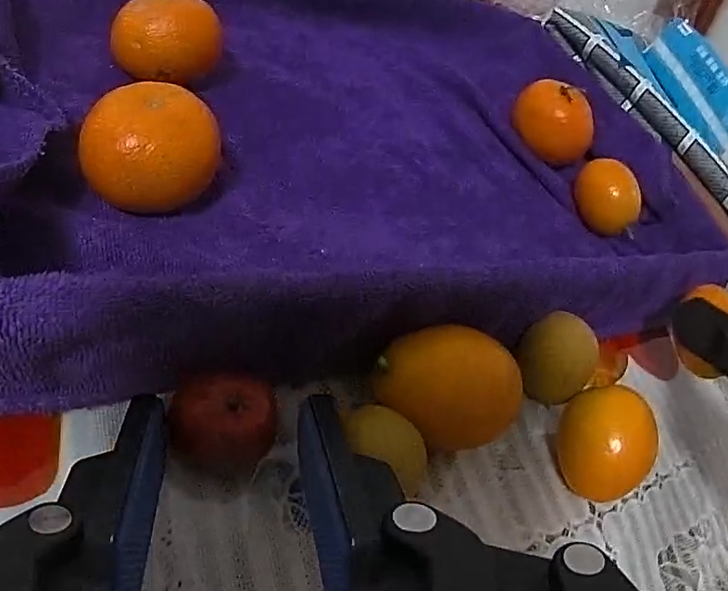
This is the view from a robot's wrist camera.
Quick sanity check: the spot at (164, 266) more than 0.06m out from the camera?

Yes.

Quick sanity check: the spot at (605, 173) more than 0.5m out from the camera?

No.

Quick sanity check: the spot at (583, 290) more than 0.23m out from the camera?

No.

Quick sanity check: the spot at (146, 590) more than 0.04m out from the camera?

Yes.

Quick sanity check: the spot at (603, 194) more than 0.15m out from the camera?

Yes.

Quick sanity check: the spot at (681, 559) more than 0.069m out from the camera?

Yes.

